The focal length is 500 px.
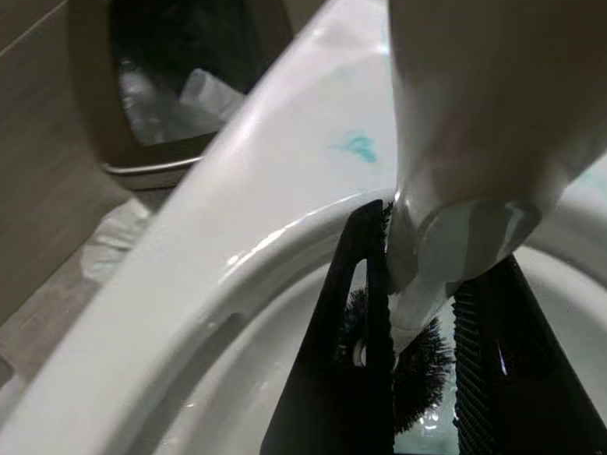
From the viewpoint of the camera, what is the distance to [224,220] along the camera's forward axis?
0.24 metres

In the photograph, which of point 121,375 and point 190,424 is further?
point 190,424

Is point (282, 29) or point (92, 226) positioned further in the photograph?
point (92, 226)

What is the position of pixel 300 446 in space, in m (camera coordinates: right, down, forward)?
(0.000, 0.031, 0.070)

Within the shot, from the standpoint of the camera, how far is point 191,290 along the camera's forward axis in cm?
23.4

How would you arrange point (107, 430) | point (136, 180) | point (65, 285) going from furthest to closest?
point (65, 285)
point (136, 180)
point (107, 430)

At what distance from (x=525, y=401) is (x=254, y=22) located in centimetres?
43.2

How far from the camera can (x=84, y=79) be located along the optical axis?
1.424 ft

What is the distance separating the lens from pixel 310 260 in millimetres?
266

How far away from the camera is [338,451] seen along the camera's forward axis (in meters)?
0.07

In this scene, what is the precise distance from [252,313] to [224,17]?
34.7 centimetres

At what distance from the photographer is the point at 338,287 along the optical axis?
0.10 meters

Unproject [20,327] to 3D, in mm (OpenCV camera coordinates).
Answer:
(-362, 130, 694)

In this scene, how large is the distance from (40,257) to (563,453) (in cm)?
70.9

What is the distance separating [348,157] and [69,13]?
0.34 metres

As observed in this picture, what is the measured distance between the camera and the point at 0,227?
60.3 centimetres

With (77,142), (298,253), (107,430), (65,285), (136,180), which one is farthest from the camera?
(65,285)

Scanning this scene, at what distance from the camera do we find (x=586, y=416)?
6.8cm

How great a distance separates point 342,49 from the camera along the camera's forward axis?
265mm

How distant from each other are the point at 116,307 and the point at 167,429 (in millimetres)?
75

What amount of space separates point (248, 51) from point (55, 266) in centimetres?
40.3

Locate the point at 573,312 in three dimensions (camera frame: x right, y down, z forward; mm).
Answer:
(162, 51, 281)
